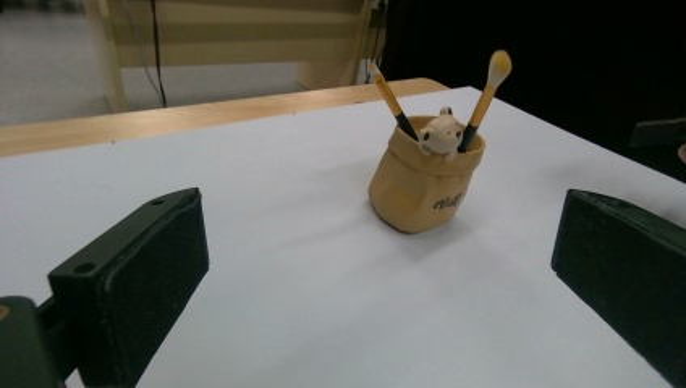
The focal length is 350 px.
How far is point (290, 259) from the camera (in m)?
0.250
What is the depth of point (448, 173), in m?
0.263
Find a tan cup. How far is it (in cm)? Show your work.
Location: (418, 186)
Endpoints: (382, 157), (464, 194)
Size in the image = sqrt((464 - 382)^2 + (194 - 157)^2) = 90 px
Physical size ≈ 7.5 cm
Distance = focal length * physical size / size in the image = 350 * 7.5 / 90 = 29.2 cm
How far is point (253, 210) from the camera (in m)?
0.285
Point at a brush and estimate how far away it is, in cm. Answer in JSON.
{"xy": [500, 63], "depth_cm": 19.4}
